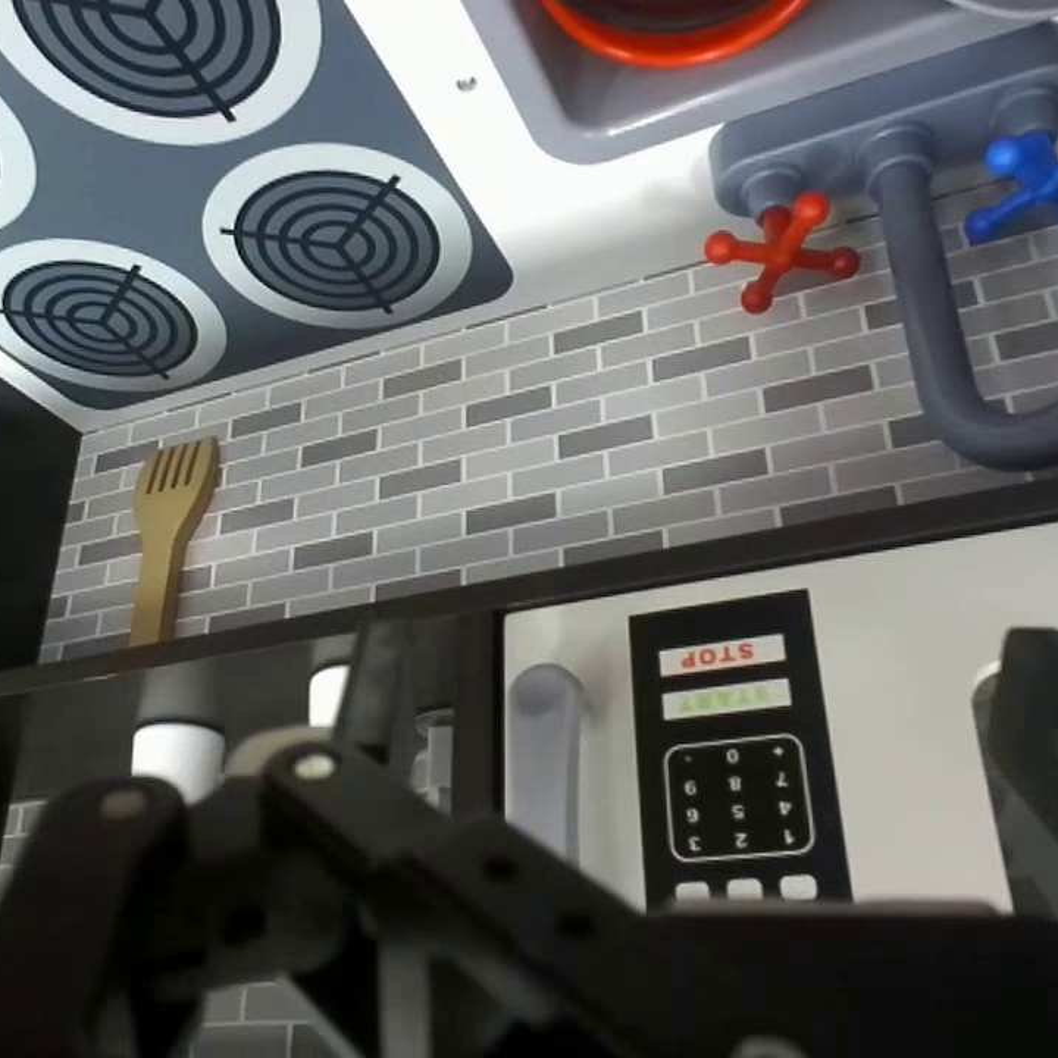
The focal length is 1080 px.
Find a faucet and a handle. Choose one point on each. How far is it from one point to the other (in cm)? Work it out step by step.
Faucet: at (935, 338), depth ~ 35.1 cm
Handle: at (541, 758), depth ~ 26.5 cm
Offset across the image ~ 17.7 cm
Depth offset = 35.1 - 26.5 = 8.6 cm
Distance = sqrt(offset across the image**2 + depth offset**2) = sqrt(17.7**2 + 8.6**2) = 19.7 cm
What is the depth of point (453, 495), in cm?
48.8
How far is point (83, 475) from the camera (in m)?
0.60
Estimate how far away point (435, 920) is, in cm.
8.9
